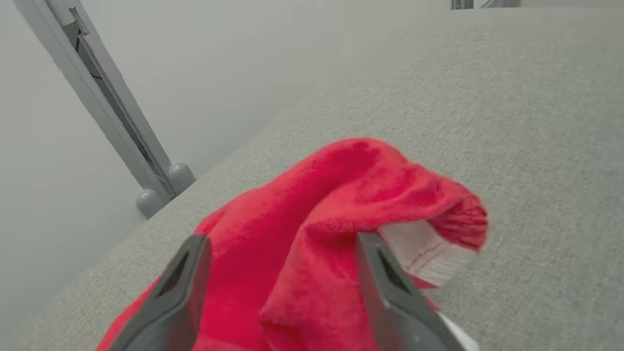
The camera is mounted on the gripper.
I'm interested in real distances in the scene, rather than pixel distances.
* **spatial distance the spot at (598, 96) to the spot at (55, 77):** 59.8 centimeters
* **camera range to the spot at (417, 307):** 7.5 centimeters
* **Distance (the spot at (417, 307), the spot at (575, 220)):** 20.1 centimeters
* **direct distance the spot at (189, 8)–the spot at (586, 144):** 54.4 centimeters
